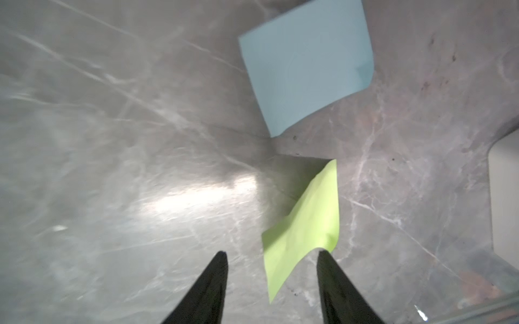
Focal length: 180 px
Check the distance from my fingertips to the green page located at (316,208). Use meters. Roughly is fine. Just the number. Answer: 0.06
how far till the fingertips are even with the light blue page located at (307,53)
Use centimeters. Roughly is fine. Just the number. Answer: 6
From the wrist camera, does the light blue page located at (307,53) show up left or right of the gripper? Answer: right
